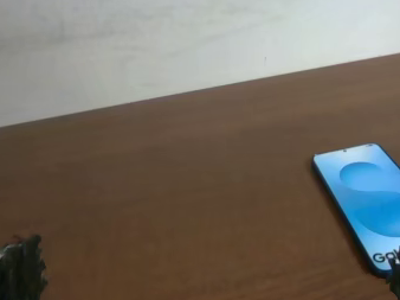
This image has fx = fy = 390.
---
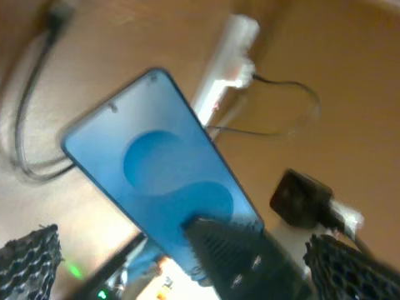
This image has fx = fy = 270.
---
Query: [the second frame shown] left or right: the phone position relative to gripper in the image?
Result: left
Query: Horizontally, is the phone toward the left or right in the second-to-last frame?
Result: right
